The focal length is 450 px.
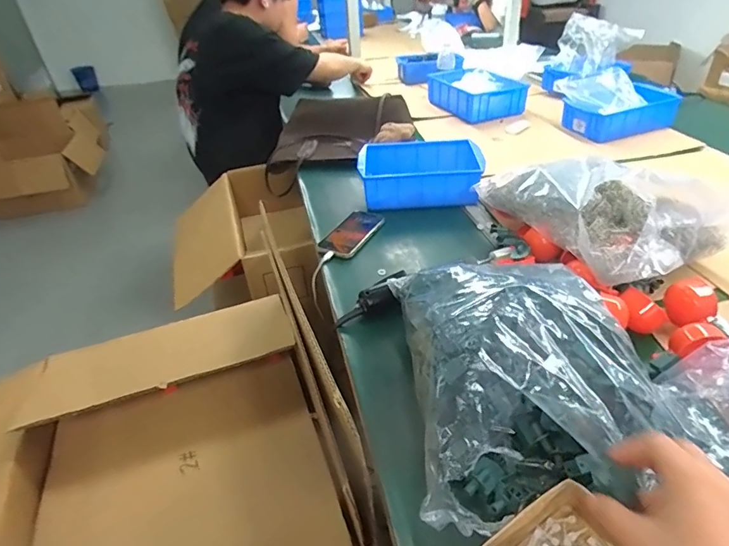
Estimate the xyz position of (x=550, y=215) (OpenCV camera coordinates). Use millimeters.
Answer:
(296, -92, 701)

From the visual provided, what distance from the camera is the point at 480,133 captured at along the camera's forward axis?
1.244 meters

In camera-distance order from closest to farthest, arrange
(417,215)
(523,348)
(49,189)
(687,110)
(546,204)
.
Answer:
(523,348) < (546,204) < (417,215) < (687,110) < (49,189)

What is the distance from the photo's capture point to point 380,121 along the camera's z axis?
1.185 meters

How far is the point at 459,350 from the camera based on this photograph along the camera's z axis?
1.543ft

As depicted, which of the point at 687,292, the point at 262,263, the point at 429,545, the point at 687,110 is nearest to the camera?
the point at 429,545

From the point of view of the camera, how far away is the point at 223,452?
2.165 ft

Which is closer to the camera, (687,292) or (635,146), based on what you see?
(687,292)

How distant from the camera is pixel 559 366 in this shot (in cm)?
44.2

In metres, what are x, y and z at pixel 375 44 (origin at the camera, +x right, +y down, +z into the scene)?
(0.062, -1.249, 2.439)

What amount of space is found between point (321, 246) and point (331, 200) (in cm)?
23.7

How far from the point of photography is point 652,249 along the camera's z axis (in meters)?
0.598

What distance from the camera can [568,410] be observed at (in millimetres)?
422

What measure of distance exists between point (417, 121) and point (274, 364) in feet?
2.893

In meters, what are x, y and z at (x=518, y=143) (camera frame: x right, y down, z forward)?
(0.421, -0.353, 1.209)

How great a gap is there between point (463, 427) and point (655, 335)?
0.363m

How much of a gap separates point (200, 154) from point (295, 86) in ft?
1.351

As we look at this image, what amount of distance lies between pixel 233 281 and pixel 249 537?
97.3 cm

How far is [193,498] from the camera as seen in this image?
61.2cm

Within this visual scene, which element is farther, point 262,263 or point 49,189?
point 49,189

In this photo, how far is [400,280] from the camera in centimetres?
65.0

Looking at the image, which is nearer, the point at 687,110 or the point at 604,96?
the point at 604,96

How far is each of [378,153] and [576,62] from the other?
3.201 feet
